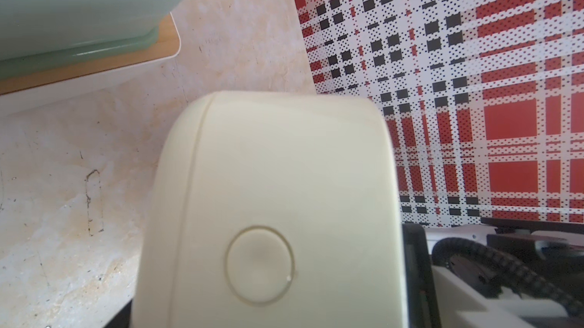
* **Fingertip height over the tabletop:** 215 millimetres
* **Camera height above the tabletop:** 279 millimetres
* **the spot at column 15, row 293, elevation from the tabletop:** 0 millimetres
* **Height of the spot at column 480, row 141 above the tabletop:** 290 millimetres
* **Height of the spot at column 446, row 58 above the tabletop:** 246 millimetres
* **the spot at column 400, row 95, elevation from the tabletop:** 159 millimetres
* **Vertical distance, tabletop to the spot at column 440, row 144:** 223 millimetres
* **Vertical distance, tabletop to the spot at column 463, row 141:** 263 millimetres
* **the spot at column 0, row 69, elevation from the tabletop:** 102 millimetres
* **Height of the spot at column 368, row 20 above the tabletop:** 120 millimetres
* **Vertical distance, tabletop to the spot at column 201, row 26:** 0 millimetres
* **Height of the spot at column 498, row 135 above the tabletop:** 316 millimetres
